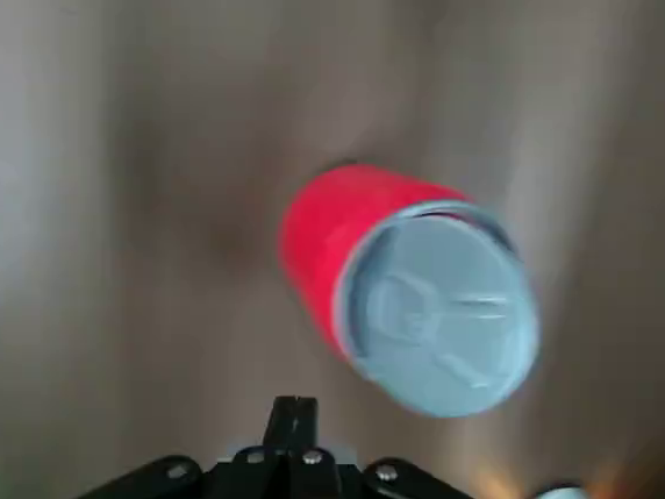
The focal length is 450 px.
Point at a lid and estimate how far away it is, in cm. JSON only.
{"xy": [440, 315], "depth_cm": 38.1}
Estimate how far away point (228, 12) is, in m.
0.45
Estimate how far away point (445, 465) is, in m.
0.71
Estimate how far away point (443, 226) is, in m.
0.35
